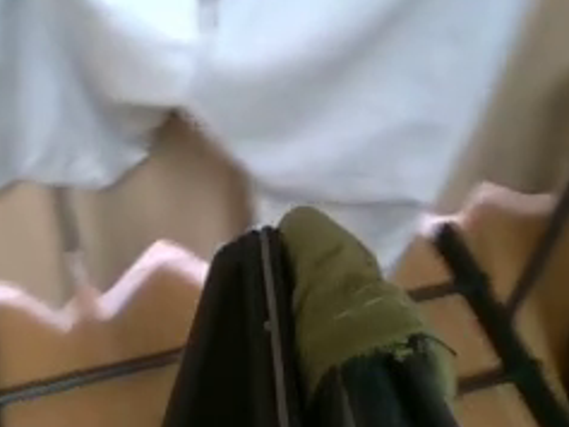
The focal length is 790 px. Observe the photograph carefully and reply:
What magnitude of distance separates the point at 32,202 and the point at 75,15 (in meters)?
0.416

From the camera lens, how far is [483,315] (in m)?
1.213

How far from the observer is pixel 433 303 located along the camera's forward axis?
123.3cm

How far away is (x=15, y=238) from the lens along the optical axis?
103.8 cm

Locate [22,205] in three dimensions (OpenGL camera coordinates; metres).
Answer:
(-0.331, 0.010, -0.976)

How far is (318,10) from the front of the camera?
49.8cm

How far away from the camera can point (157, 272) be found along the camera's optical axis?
1214 mm

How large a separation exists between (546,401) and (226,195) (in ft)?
1.768

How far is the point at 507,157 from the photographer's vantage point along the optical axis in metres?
1.249

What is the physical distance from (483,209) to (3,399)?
32.21 inches

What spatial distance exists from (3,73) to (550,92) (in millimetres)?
753

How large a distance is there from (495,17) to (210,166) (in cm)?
62.6

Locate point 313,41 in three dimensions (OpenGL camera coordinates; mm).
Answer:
(16, 106, -508)

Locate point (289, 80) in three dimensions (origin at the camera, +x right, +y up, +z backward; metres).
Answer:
(0.002, 0.087, -0.534)

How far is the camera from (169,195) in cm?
112.0

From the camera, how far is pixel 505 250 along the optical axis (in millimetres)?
1308

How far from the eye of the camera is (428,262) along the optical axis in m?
1.282

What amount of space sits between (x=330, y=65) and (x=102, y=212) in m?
0.600
